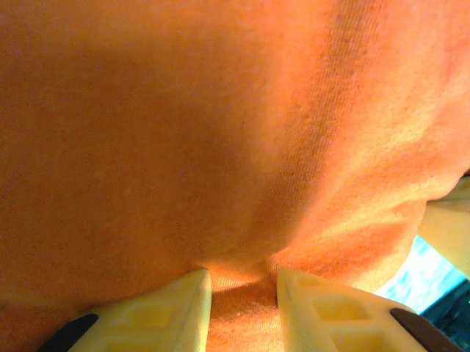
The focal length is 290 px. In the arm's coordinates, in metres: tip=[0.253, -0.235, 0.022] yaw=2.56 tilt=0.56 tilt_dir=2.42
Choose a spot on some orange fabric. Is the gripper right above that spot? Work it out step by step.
Orange fabric: pixel (240, 139)
Where the gripper would land: (236, 273)
Error right in the picture ≈ 0.005 m
Error up in the picture ≈ 0.047 m
Picture right, in the arm's axes = (cos(yaw), sin(yaw)) = (cos(2.56), sin(2.56)) = (-0.836, 0.549)
Picture up, in the arm's axes = (-sin(yaw), cos(yaw)) = (-0.549, -0.836)
Move = error right × picture right + error up × picture up = 0.005 × (-0.836, 0.549) + 0.047 × (-0.549, -0.836) = (-0.030, -0.037) m
New position = tip + move = (0.253, -0.235) + (-0.030, -0.037) = (0.223, -0.272) m
Length of the move = √((-0.030)² + (-0.037)²) = 0.048 m
Lined up (within 0.02 m)? 0.048 ≥ 0.02, so no
